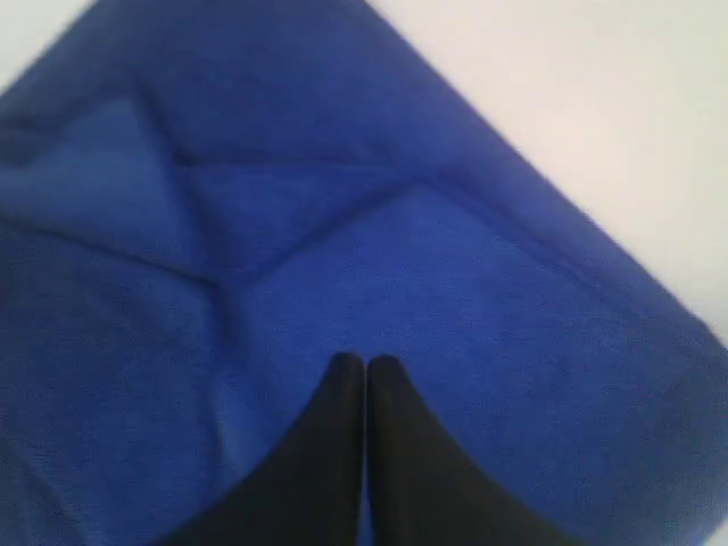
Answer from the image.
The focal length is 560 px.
(1) Give me the depth of the towel at 342,228.
A) 21.2 cm B) 11.3 cm
Solution: A
(2) Tell me the distance between the spot at pixel 398,300 and the towel at 342,228.
A) 1.8 cm B) 3.5 cm
Solution: B
(3) What distance is the spot at pixel 721,85 from the camera at?
A) 20.0 cm B) 6.7 cm C) 3.8 cm D) 11.6 cm
Solution: A
(4) the camera and the spot at pixel 430,184 less than 51 cm apart?
A) Yes B) No
Solution: A
(5) Guess how far the spot at pixel 575,243 is from the lens.
A) 20.4 cm B) 11.9 cm
Solution: A
(6) Let me know whether the spot at pixel 398,300 is farther from the camera than 50 cm.
A) Yes B) No
Solution: B
(7) Tell me how far into the scene the spot at pixel 683,509 sits, measured from the camera.
A) 3.5 cm B) 6.2 cm C) 19.4 cm D) 11.0 cm
Solution: C
(8) From the camera, how far is the spot at pixel 261,217?
A) 21.5 cm B) 6.6 cm C) 11.9 cm D) 3.6 cm
Solution: A
